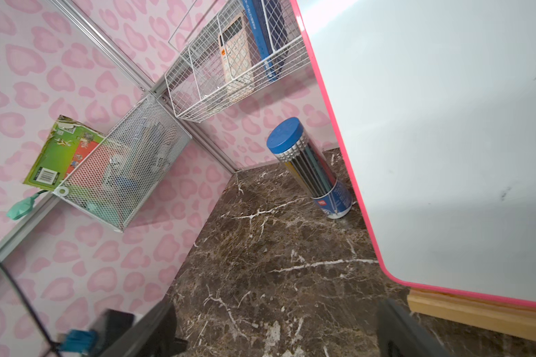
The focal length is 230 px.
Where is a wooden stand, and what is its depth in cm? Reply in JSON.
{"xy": [535, 321], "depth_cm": 19.4}
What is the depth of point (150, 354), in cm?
7.8
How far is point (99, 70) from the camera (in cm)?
69.8
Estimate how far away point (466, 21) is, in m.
0.16
